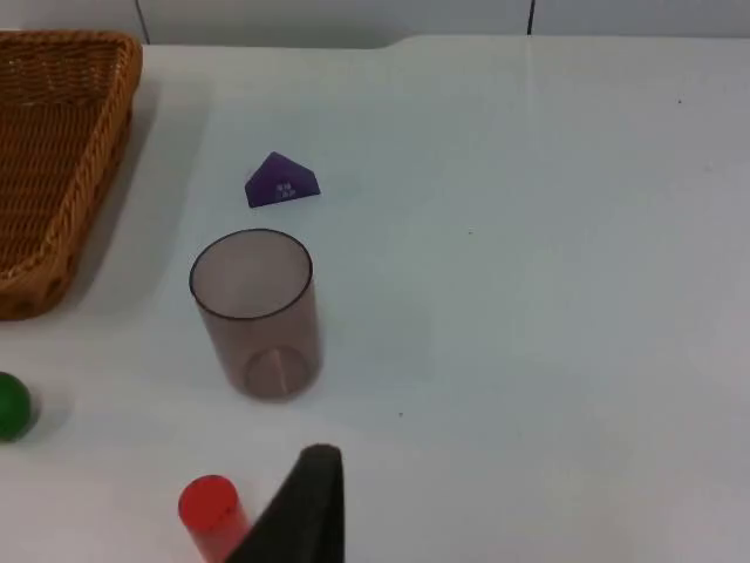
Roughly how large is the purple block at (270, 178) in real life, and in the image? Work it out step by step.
Physical span ≈ 5.4 cm
Endpoints: (246, 183), (310, 170)
Apparent span = sqrt((310 - 246)^2 + (183 - 170)^2) = 65 px
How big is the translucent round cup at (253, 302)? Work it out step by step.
Physical span ≈ 10.7 cm
Endpoints: (247, 230), (261, 398)
Apparent span = sqrt((261 - 247)^2 + (398 - 230)^2) = 169 px
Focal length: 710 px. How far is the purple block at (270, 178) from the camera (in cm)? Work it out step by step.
Distance from the camera = focal length * physical span / apparent span = 710 * 5.4 / 65 = 59.0 cm
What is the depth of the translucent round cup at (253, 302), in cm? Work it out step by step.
Distance from the camera = focal length * physical span / apparent span = 710 * 10.7 / 169 = 45.0 cm
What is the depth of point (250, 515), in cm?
41.3
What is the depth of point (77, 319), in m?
0.511
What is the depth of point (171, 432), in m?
0.450
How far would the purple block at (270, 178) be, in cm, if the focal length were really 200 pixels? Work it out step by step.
Distance from the camera = focal length * physical span / apparent span = 200 * 5.4 / 65 = 16.6 cm
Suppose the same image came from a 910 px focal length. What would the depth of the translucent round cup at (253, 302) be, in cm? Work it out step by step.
Distance from the camera = focal length * physical span / apparent span = 910 * 10.7 / 169 = 57.6 cm
